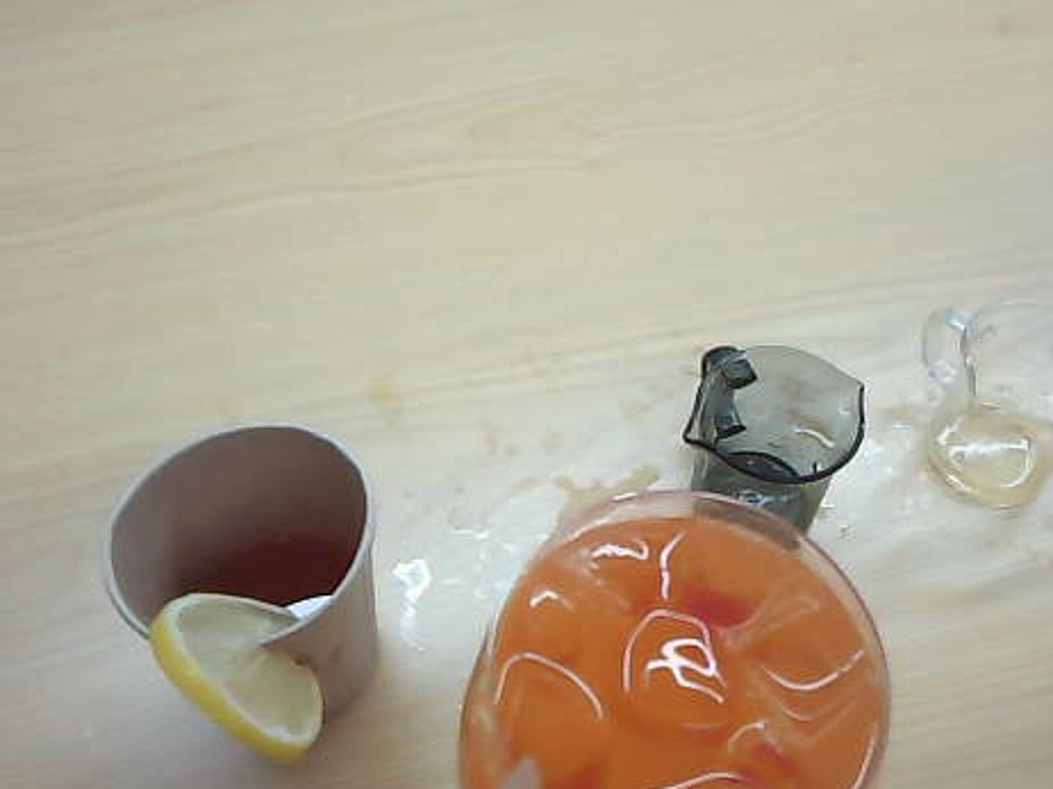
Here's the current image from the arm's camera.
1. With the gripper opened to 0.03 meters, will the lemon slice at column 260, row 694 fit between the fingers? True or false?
False.
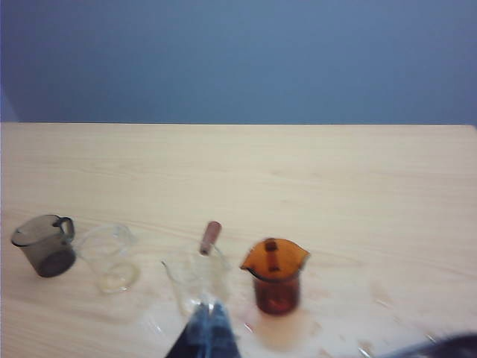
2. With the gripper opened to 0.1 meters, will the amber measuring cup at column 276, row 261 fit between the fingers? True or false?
True.
